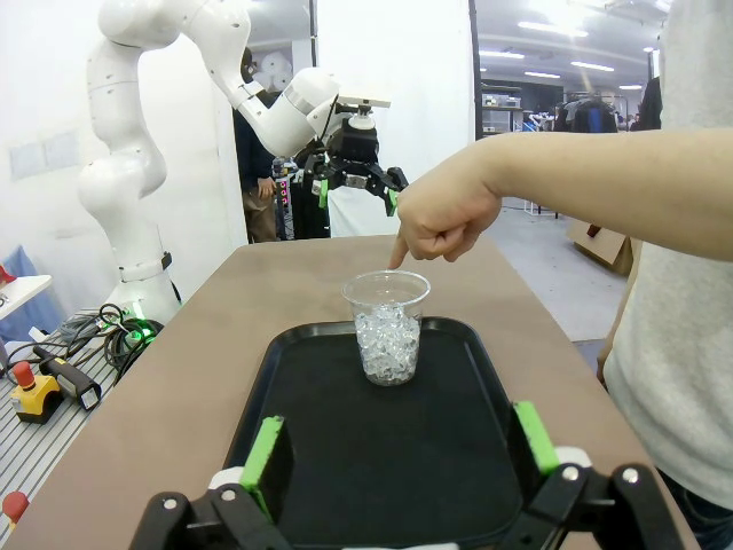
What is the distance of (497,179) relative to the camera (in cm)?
29.8

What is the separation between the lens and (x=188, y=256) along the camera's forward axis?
6.321 ft

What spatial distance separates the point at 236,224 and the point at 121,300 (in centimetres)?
117.7

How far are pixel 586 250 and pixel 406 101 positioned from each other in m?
2.15

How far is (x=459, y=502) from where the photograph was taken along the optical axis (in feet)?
0.91

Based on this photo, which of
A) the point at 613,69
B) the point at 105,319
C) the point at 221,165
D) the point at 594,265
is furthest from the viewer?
the point at 613,69

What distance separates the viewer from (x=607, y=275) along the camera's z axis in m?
2.77

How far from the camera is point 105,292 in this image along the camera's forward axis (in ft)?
6.92

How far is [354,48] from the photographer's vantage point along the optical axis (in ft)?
7.45

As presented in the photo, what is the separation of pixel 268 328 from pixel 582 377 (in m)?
0.41

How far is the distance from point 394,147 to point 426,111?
0.969 feet

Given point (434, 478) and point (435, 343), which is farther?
point (435, 343)

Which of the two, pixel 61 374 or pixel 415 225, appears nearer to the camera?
pixel 415 225

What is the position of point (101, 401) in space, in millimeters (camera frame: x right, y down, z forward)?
(-450, 198, 620)

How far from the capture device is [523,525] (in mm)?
77

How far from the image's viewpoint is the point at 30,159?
1.75 m

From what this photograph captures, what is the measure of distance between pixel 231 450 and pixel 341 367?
164 millimetres

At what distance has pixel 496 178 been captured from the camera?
0.30m

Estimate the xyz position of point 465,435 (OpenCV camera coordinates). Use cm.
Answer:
(9.4, 12.9, 34.2)

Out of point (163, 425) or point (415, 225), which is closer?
point (415, 225)

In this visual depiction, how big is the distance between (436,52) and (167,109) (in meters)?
1.44

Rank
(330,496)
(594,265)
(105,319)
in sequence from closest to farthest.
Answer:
(330,496)
(105,319)
(594,265)

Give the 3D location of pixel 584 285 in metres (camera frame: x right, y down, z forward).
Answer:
(1.595, -0.020, 2.645)
